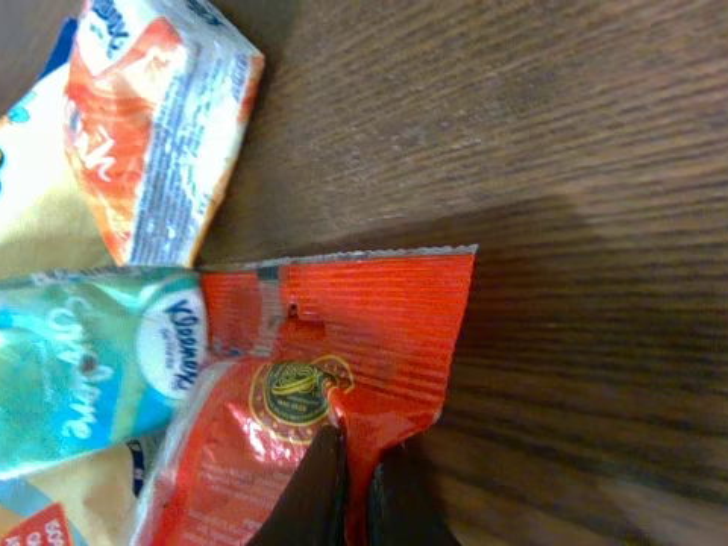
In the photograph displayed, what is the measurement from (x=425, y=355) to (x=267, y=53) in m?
0.091

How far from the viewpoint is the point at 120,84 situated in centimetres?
12.4

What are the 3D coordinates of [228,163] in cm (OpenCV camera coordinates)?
(-3.9, -3.1, 13.9)

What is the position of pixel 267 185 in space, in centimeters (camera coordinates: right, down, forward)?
(-2.7, -2.5, 14.0)

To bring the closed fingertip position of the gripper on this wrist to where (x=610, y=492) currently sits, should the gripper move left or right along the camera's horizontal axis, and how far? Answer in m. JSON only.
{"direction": "right", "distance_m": 0.045}

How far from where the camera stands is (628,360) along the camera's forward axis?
81 mm

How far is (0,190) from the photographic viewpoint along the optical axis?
0.492ft

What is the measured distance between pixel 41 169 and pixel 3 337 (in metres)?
0.060

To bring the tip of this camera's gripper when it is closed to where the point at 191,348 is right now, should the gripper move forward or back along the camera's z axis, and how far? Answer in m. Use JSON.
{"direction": "forward", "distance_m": 0.049}

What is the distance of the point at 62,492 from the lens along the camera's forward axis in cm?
13.7

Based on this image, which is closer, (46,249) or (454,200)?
(454,200)

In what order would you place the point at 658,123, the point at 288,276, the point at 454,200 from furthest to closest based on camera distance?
the point at 288,276
the point at 454,200
the point at 658,123

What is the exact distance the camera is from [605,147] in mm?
79

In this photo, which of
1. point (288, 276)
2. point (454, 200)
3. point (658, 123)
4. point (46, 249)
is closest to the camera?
point (658, 123)

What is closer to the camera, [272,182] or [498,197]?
[498,197]

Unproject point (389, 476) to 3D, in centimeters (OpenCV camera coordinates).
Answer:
(0.4, 3.0, 7.2)

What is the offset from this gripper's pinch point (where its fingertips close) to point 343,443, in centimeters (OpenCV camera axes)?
(-0.2, -0.4, -0.8)

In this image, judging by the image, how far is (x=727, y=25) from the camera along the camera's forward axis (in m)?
0.067

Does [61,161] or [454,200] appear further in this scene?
[61,161]

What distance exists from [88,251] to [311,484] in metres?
0.126

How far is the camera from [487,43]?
0.090 meters

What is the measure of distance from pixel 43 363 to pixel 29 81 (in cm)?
23.0

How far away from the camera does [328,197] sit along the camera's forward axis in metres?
0.124

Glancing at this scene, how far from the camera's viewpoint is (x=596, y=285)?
83mm

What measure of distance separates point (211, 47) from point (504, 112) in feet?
0.240

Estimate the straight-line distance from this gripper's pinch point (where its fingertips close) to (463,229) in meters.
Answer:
0.048

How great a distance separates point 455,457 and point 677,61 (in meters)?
0.084
